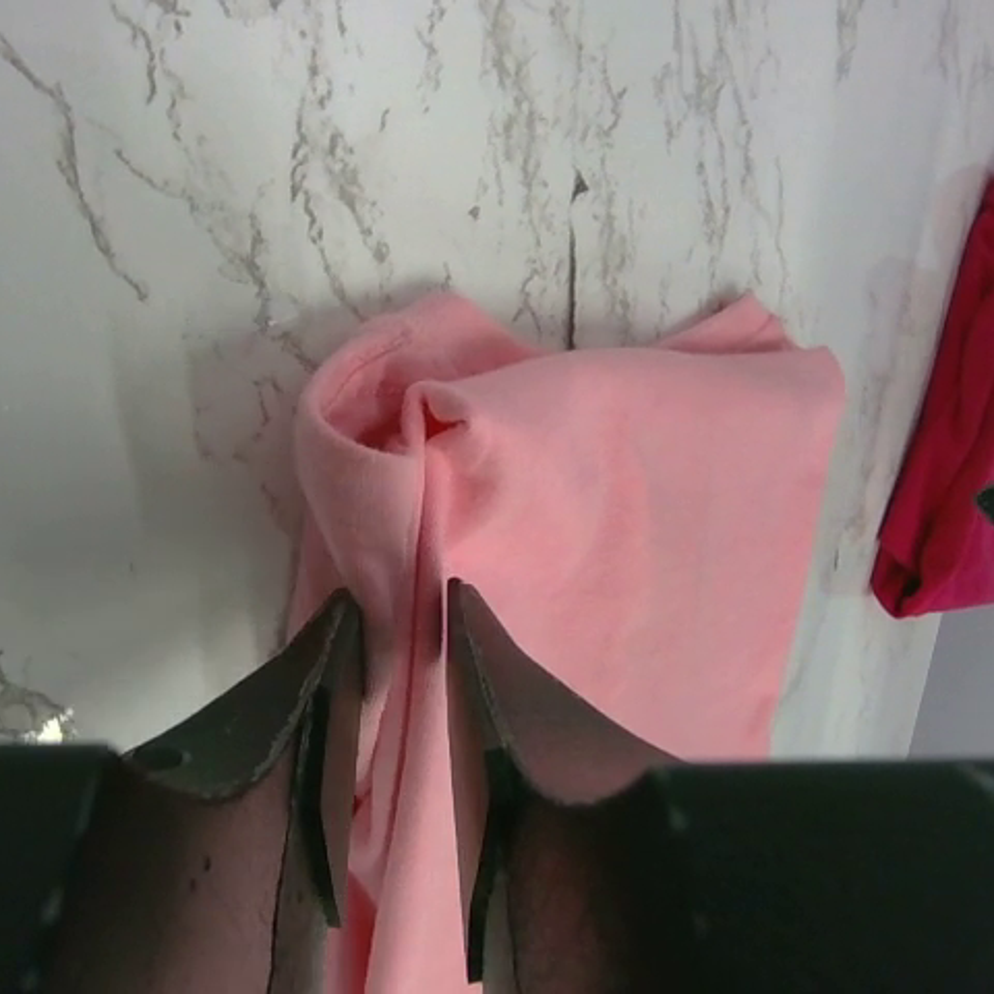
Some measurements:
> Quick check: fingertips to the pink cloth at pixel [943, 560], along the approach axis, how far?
16.9cm.
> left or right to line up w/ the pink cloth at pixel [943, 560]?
For the pink cloth at pixel [943, 560], it's right.
